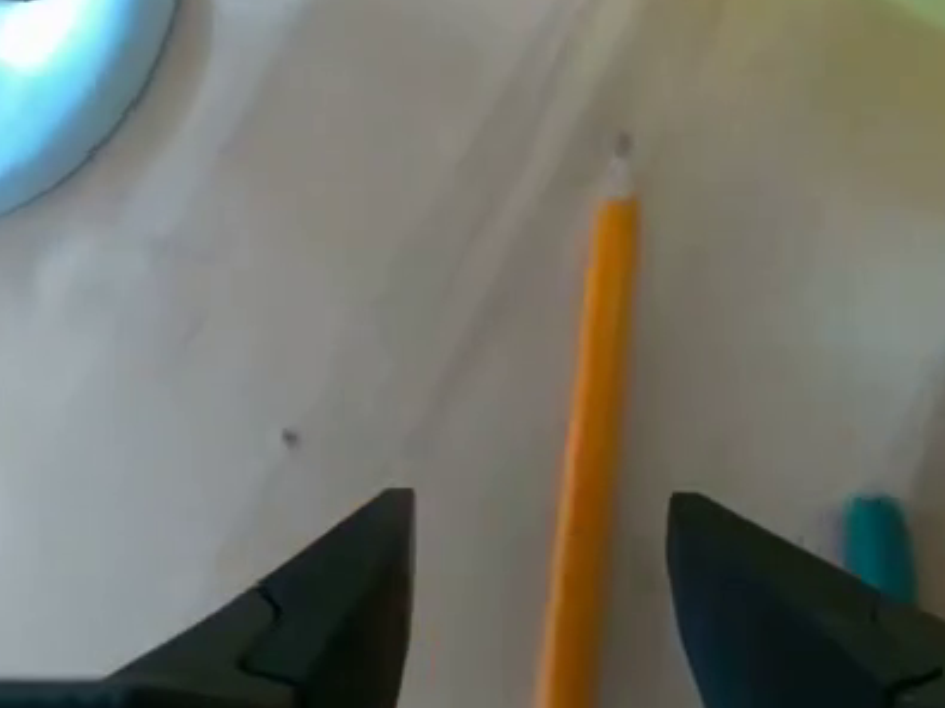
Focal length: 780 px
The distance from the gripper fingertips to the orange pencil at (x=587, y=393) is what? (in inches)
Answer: 1.1
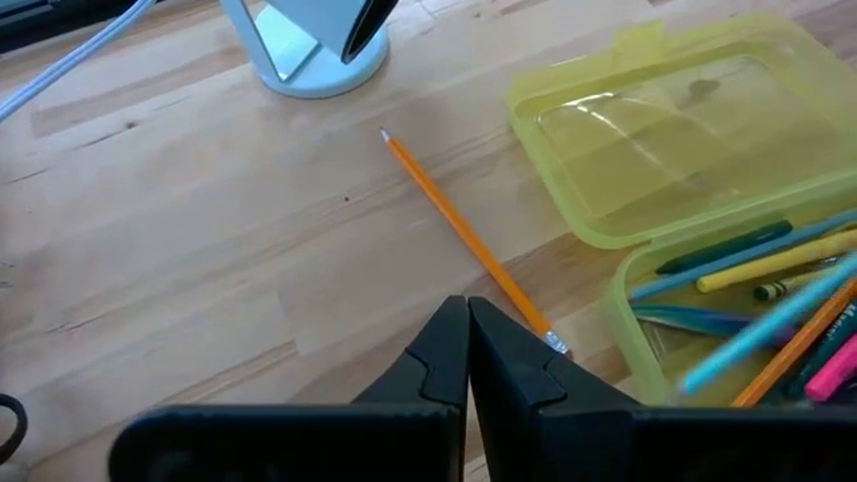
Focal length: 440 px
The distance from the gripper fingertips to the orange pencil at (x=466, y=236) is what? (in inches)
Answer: 6.3
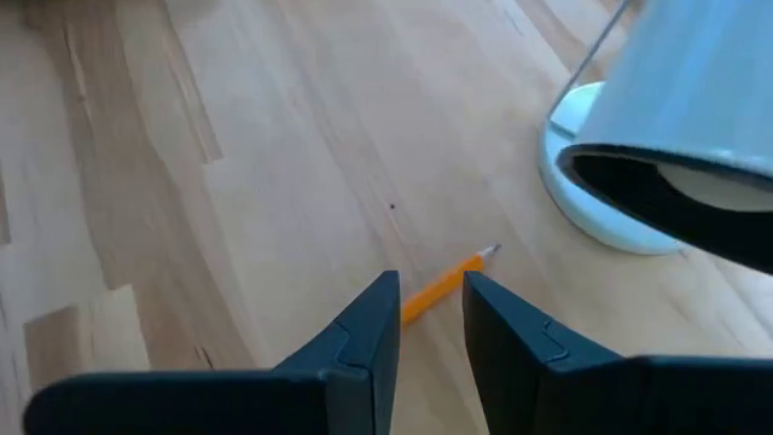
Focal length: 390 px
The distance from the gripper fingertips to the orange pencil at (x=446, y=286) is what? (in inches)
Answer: 3.1
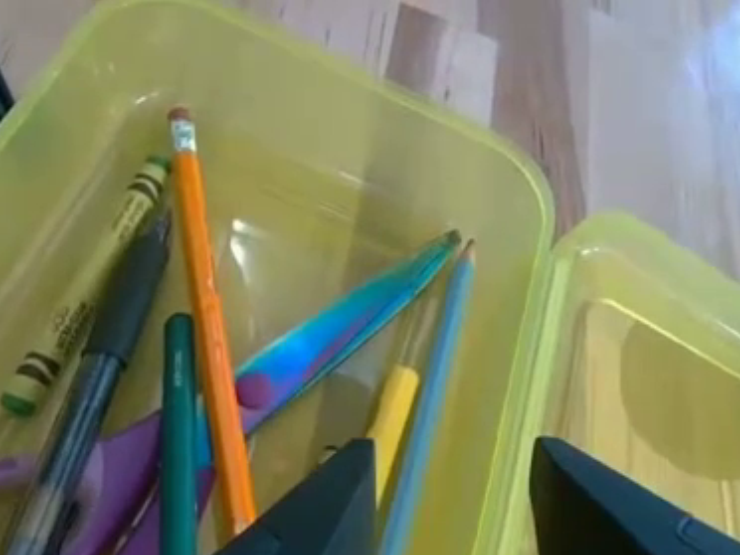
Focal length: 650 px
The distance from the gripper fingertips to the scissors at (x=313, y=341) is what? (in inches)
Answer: 3.3
